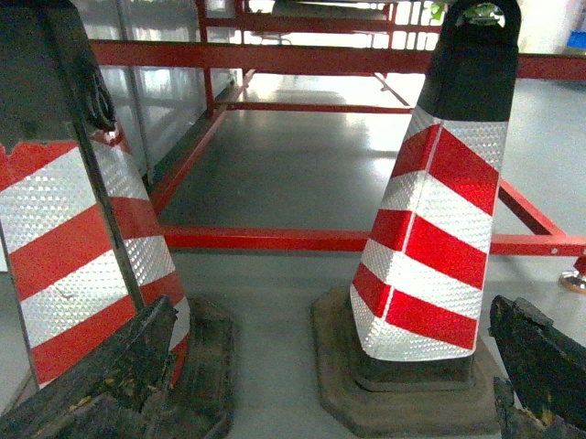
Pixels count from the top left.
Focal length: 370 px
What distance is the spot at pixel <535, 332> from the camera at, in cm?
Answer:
9.5 cm, roughly.
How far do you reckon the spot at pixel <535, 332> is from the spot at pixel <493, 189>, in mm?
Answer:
Around 474 mm.
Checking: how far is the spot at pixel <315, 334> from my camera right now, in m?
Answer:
Estimated at 0.779 m.
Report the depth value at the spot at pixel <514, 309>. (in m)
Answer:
It's 0.102 m away.
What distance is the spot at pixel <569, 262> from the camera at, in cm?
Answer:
Estimated at 106.7 cm.
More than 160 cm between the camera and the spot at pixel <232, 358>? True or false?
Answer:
false
